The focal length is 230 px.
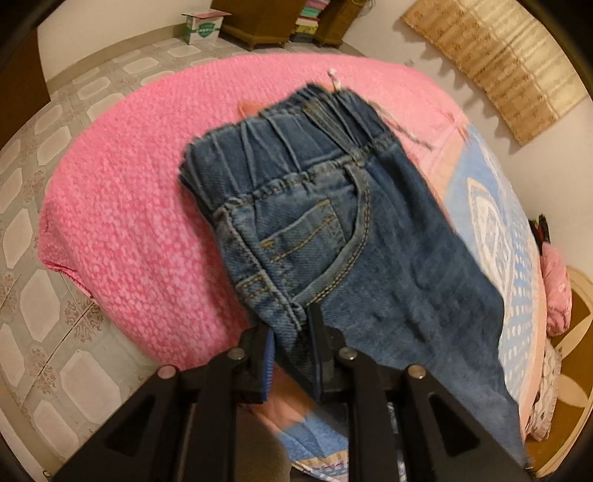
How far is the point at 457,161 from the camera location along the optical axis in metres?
0.361

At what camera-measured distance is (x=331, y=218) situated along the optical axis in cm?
13.7

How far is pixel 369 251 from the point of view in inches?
5.74

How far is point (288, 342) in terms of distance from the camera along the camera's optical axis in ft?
0.344

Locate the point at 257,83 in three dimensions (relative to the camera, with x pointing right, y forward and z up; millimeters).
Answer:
(-36, 195, 187)

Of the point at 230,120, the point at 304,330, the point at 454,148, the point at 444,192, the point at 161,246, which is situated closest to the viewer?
the point at 304,330

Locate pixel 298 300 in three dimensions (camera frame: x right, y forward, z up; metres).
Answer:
(0.004, 0.118, -0.025)

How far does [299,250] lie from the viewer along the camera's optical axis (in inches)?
4.94

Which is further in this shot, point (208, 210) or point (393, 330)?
point (393, 330)

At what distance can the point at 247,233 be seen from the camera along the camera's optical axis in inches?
4.56

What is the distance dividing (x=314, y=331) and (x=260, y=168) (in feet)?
0.303

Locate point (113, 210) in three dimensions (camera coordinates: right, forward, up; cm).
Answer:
(-13.4, 13.1, 3.3)

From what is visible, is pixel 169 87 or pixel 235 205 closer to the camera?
pixel 235 205

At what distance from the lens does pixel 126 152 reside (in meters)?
0.138

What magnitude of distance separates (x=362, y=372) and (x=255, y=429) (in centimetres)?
13.7

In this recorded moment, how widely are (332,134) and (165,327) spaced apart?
180mm

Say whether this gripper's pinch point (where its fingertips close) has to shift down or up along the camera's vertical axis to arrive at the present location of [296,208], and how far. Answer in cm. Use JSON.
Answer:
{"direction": "up", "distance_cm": 6.1}

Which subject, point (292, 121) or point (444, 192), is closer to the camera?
point (292, 121)

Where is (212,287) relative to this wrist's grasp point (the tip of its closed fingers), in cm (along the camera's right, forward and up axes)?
(-5.0, 1.0, 1.3)

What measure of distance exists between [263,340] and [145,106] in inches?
9.26

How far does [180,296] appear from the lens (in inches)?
5.30

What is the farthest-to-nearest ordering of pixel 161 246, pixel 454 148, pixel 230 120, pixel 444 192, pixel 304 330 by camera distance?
1. pixel 454 148
2. pixel 444 192
3. pixel 230 120
4. pixel 161 246
5. pixel 304 330

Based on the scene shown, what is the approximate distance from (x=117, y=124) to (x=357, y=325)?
269mm

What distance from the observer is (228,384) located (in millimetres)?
60

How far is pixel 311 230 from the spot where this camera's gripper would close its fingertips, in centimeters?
5.0

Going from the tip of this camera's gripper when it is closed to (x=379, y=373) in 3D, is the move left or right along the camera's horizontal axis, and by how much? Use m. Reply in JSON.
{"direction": "right", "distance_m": 0.030}

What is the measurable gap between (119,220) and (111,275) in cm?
4.2
